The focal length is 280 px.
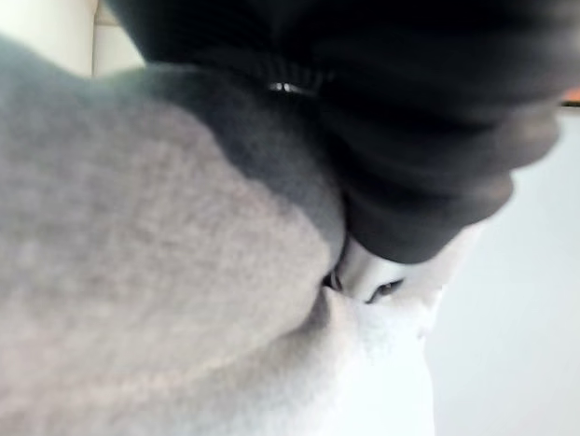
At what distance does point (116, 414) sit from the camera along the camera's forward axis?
0.173ft

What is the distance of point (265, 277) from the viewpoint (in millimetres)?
68

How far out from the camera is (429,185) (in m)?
0.06

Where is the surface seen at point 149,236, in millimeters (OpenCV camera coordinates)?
(-27, 4, 55)

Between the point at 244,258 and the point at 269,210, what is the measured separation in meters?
0.01

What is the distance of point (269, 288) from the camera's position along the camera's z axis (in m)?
0.07

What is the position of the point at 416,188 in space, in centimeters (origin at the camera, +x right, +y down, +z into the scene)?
(2.8, -0.7, 6.2)

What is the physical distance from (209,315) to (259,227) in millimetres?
22

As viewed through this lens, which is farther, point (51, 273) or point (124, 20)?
point (124, 20)

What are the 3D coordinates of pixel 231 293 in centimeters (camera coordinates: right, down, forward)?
(-1.3, 1.7, 6.3)

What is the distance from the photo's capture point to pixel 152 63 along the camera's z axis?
69 millimetres

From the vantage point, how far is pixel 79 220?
0.05 metres

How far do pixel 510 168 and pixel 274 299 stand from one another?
0.201 ft

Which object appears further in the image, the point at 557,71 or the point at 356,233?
the point at 356,233

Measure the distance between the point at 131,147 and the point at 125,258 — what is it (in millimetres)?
20

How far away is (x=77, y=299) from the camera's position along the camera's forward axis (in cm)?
4.8

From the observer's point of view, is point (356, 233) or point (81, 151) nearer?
point (81, 151)

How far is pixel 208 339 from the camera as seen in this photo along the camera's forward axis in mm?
63

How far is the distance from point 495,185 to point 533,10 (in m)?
0.04

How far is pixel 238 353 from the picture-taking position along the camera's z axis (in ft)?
0.23

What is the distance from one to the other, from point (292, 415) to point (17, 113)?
3.12 inches
